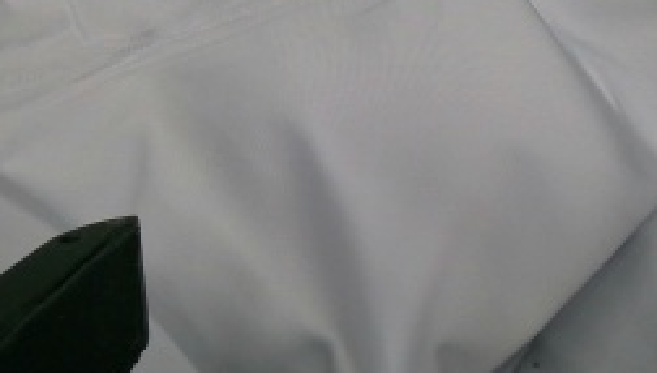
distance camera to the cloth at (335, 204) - 14.4 centimetres
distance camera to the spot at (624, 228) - 12.1 centimetres
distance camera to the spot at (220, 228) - 13.8 centimetres
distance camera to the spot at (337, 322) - 11.8 centimetres
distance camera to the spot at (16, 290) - 6.7 centimetres
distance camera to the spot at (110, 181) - 15.4 centimetres
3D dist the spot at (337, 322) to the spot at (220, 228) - 3.9 centimetres
